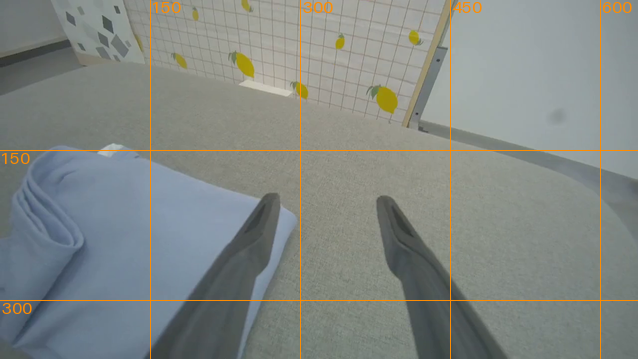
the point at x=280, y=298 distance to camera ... 0.20 m.
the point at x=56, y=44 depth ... 1.50 m.
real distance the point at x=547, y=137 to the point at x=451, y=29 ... 0.58 m.
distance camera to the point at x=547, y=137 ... 0.96 m.
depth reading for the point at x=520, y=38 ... 0.80 m.
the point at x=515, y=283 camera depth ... 0.23 m.
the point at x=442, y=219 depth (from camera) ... 0.28 m.
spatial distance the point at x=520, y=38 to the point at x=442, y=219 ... 0.91 m.
